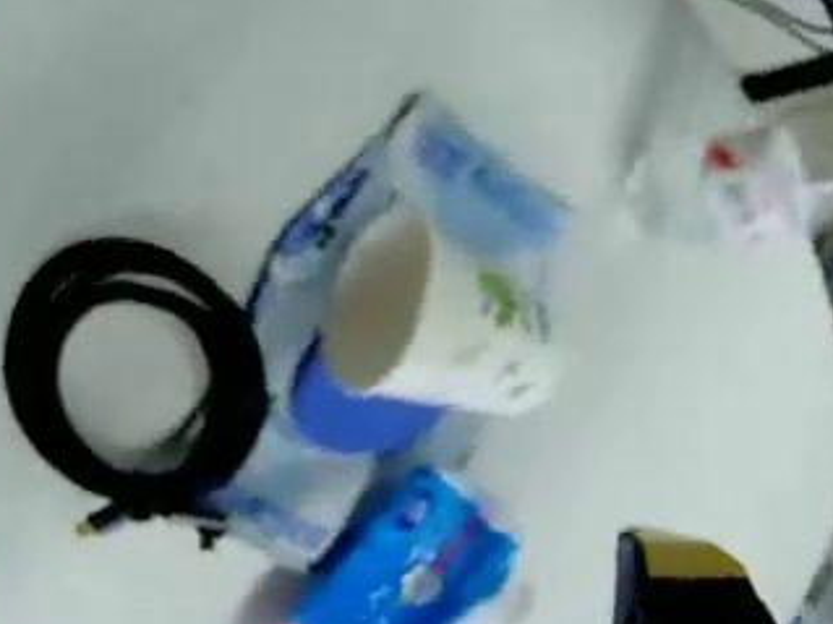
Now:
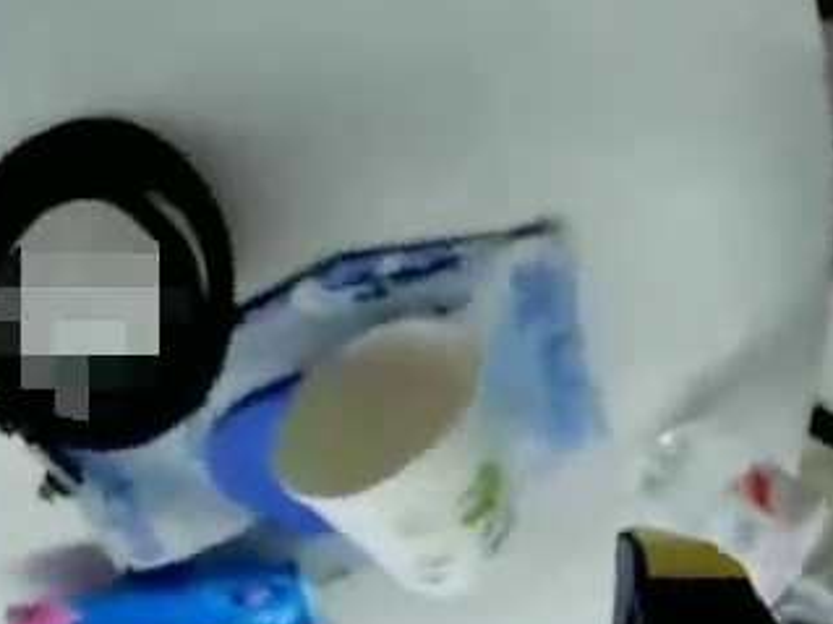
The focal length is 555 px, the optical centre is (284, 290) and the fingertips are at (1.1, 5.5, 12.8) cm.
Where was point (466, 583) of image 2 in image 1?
[550, 380]
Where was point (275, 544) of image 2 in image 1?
[400, 463]
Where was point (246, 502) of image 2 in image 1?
[359, 447]
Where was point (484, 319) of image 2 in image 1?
[417, 196]
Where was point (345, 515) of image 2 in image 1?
[415, 380]
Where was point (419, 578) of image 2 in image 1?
[509, 394]
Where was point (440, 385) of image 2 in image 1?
[410, 251]
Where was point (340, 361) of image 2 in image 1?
[339, 301]
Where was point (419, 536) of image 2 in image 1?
[478, 357]
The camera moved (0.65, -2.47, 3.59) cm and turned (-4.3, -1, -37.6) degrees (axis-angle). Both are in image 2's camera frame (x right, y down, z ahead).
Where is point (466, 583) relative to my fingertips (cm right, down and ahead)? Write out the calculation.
In image 1: (550, 380)
Lens distortion: too large to triangulate
Depth ≈ 16.6 cm
Right of the camera ≈ 6.3 cm
Down from the camera ≈ 10.2 cm
Offset = (right, down, depth) - fingertips = (6.3, 10.2, 16.6) - (1.1, 5.5, 12.8) = (5.2, 4.7, 3.8) cm
Would the fingertips close on that exact spot? no
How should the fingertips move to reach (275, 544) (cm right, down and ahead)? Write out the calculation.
In image 1: (400, 463)
Lens distortion: too large to triangulate
Depth ≈ 21.4 cm
Right of the camera ≈ -0.4 cm
Down from the camera ≈ 10.6 cm
Offset = (right, down, depth) - fingertips = (-0.4, 10.6, 21.4) - (1.1, 5.5, 12.8) = (-1.5, 5.1, 8.6) cm
Would the fingertips close on that exact spot? no
